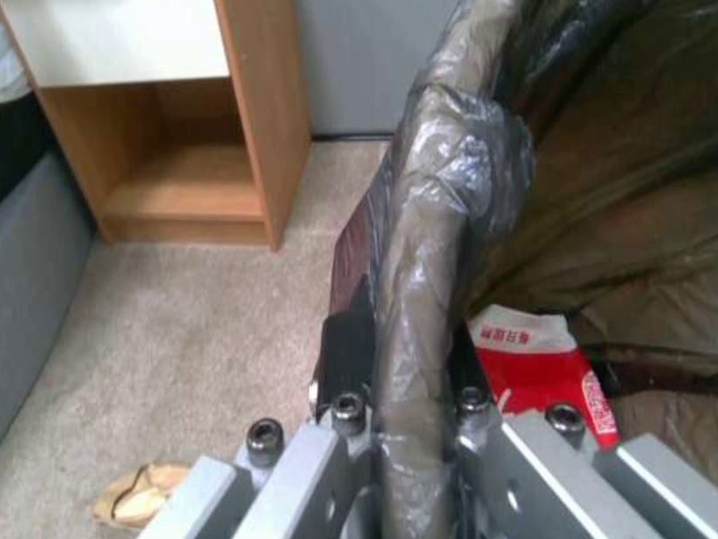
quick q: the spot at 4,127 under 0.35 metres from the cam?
no
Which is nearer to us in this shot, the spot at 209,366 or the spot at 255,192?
the spot at 209,366
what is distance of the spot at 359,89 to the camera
approximately 1.023 metres
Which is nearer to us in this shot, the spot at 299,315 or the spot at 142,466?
the spot at 142,466
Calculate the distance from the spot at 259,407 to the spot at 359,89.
approximately 0.607 metres
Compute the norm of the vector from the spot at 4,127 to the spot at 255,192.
approximately 0.438 metres
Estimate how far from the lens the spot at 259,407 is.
approximately 0.695 metres
